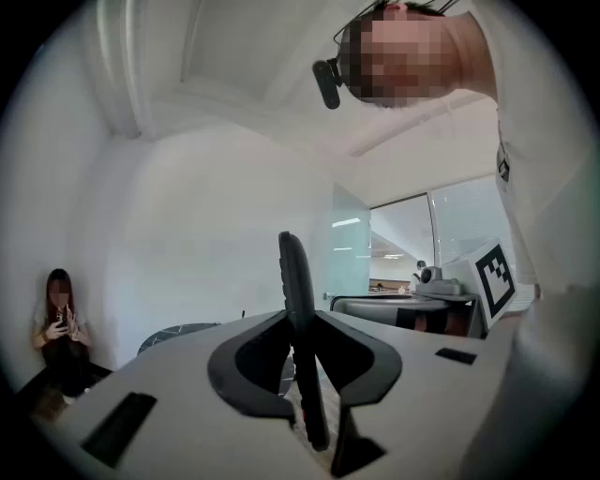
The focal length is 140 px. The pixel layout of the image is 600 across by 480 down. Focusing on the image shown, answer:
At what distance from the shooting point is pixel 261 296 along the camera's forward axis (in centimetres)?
112.7

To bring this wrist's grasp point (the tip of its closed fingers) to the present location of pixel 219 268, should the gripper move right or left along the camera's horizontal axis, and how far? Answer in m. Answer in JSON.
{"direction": "left", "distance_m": 0.613}

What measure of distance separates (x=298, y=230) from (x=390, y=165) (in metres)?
1.83

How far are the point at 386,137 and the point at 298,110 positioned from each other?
1.44 meters

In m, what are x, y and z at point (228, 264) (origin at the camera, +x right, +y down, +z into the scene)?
(-0.553, 0.193, 1.012)

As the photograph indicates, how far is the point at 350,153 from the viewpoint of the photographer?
2295mm

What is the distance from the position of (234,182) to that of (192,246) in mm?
617

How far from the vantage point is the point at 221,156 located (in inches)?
40.91

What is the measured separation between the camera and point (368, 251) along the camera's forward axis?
199.5 cm

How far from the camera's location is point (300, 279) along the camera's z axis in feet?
0.33

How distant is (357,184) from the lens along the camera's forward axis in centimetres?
226.0

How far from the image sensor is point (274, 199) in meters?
1.28

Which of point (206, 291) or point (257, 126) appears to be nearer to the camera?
point (206, 291)

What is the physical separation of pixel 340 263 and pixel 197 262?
4.710 feet

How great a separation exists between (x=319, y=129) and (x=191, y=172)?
1.97 metres

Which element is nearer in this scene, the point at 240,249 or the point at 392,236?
the point at 240,249

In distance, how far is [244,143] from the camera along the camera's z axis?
1165 millimetres

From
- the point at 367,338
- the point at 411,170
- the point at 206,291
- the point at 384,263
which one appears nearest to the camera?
the point at 367,338

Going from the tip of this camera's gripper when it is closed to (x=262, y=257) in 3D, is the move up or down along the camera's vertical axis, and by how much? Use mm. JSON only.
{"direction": "down", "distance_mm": 96}

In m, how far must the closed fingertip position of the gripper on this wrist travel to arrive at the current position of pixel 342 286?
1.66

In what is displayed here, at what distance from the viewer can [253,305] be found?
1.08 metres

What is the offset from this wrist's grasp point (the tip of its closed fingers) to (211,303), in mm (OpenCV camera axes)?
(-667, 419, 790)

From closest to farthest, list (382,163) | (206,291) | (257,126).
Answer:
(206,291) → (257,126) → (382,163)

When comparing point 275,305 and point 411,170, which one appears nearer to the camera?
point 275,305

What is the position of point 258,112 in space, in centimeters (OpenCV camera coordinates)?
(-51.7, -158.4, 135.6)

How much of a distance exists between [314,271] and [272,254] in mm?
471

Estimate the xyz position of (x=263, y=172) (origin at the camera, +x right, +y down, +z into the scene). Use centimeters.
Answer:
(-34.5, -63.8, 125.1)
